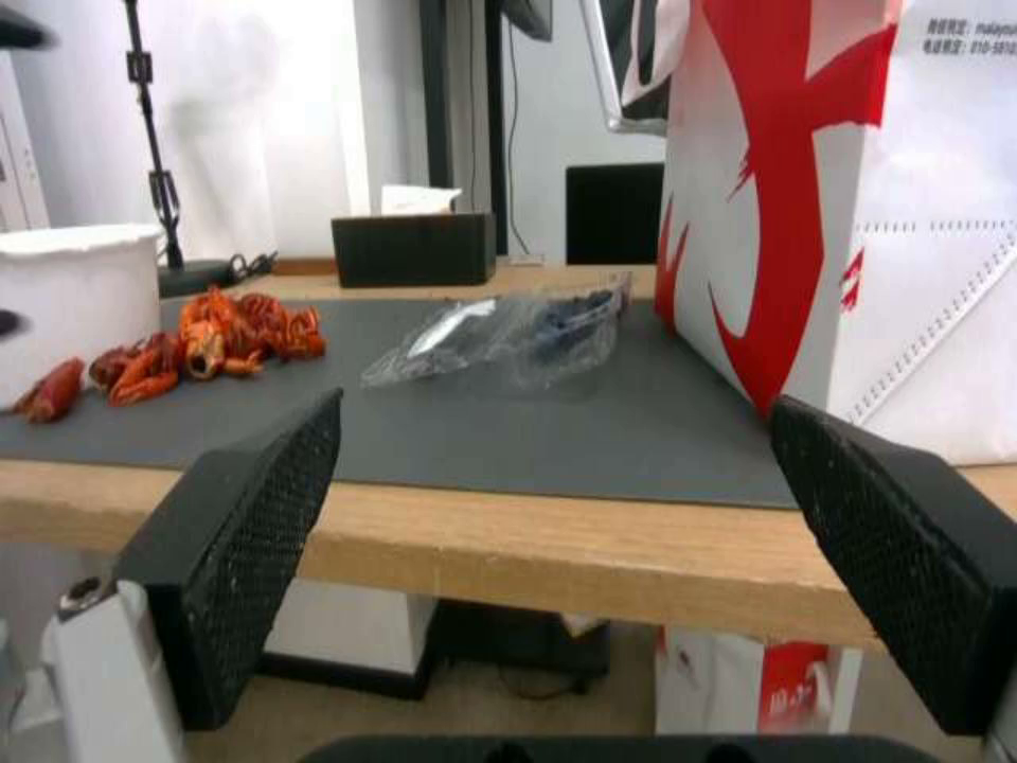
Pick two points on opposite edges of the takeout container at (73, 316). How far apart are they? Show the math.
Physical size: about 11.0 cm
Opposite edges: (21, 316), (159, 316)
Size in pixels = 159 - 21 = 138 px
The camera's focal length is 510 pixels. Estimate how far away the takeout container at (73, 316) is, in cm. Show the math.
Depth = focal length * physical size / size in pixels = 510 * 11.0 / 138 = 40.7 cm
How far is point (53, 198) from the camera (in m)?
1.009
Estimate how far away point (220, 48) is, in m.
0.900
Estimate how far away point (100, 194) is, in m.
1.021
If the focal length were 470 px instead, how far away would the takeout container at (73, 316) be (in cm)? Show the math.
Depth = focal length * physical size / size in pixels = 470 * 11.0 / 138 = 37.5 cm
